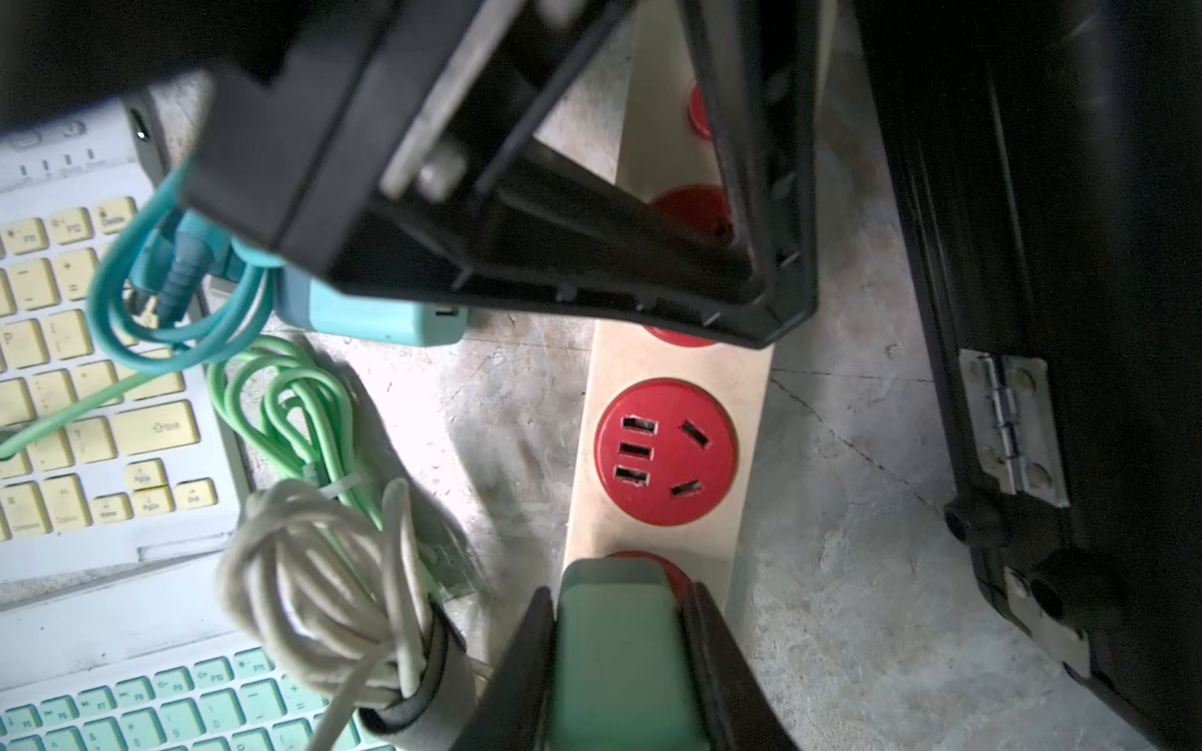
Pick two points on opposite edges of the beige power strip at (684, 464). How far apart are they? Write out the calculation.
Real size ≈ 4.5 cm
Opposite edges: (579, 445), (749, 476)
Apparent size = sqrt((749 - 579)^2 + (476 - 445)^2) = 173 px
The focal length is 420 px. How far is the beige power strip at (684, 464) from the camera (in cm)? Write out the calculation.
Depth = focal length * real size / apparent size = 420 * 4.5 / 173 = 10.9 cm
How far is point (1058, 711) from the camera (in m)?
0.146
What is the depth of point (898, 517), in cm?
14.0
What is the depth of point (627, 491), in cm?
11.0
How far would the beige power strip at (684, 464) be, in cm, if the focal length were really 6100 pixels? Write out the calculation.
Depth = focal length * real size / apparent size = 6100 * 4.5 / 173 = 158.7 cm
